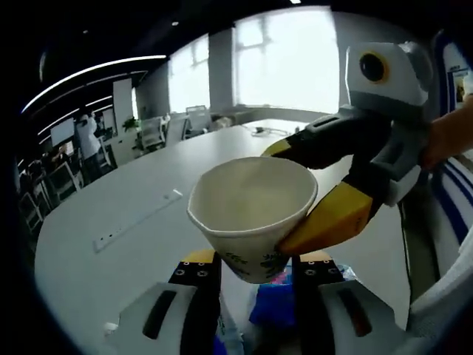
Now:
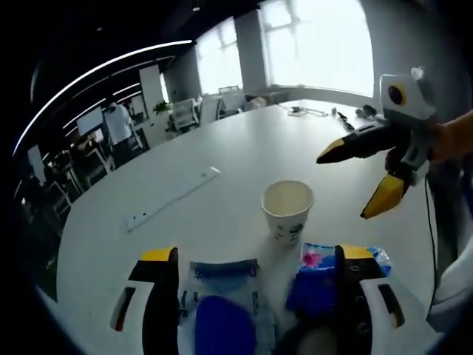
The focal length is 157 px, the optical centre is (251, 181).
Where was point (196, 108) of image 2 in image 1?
[163, 126]
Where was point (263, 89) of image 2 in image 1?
[229, 109]
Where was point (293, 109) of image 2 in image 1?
[257, 129]
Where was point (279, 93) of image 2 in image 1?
[244, 113]
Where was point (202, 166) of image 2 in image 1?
[166, 188]
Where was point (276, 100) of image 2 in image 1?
[241, 121]
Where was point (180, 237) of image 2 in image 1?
[146, 258]
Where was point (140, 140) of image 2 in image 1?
[108, 157]
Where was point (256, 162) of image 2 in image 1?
hidden
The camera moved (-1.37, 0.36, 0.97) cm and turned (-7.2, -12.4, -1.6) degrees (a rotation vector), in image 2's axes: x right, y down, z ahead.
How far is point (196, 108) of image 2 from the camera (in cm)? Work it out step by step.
Same point in image 1: (163, 126)
Lens distortion: too large to triangulate
Estimated depth ~ 282.3 cm
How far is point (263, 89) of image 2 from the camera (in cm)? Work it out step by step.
Same point in image 1: (229, 109)
Lens distortion: too large to triangulate
Estimated depth ~ 241.0 cm
